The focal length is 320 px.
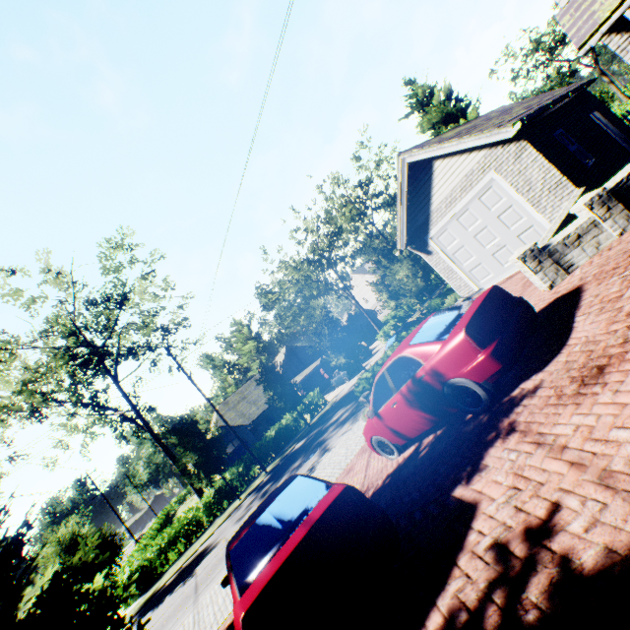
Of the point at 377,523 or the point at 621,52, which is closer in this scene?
the point at 377,523

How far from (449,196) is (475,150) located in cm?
168

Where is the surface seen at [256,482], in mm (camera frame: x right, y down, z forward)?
(-4160, 11922, 22375)

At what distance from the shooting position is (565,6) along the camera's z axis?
745 cm

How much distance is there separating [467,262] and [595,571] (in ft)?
38.8

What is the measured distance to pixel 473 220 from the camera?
37.4 ft

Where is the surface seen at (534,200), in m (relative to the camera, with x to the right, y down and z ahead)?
(6.84, -3.58, 9.84)

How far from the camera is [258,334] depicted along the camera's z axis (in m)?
75.7

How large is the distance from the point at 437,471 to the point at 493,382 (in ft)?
5.13

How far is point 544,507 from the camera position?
2.68m

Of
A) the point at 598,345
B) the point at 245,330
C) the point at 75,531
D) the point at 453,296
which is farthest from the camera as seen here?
the point at 245,330

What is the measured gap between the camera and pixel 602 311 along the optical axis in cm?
412

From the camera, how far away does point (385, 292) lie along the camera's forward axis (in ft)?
113

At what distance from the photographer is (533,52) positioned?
134 ft

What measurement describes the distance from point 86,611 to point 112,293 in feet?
65.5

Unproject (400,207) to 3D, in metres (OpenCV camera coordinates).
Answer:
(3.35, -4.24, 12.40)

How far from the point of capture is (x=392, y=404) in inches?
247

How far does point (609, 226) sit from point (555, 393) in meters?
4.11

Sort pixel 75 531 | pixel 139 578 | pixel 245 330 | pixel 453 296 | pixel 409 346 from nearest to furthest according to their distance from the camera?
pixel 409 346, pixel 453 296, pixel 75 531, pixel 139 578, pixel 245 330

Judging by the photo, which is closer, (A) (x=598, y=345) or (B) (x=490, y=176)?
(A) (x=598, y=345)

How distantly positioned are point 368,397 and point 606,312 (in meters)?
8.77

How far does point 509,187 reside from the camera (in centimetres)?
1010
